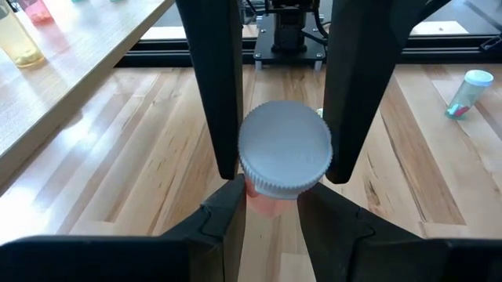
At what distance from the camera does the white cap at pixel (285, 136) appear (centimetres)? 7.4 cm
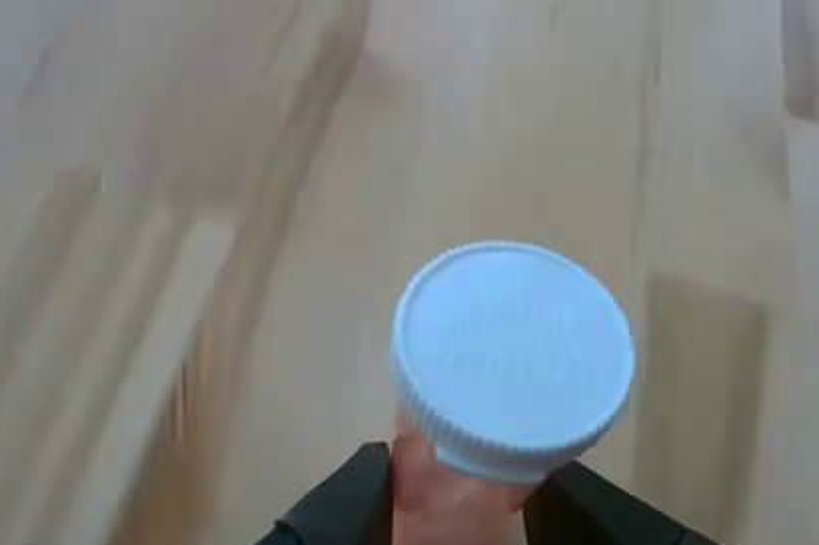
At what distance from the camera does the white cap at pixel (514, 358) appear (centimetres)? 7.1 cm
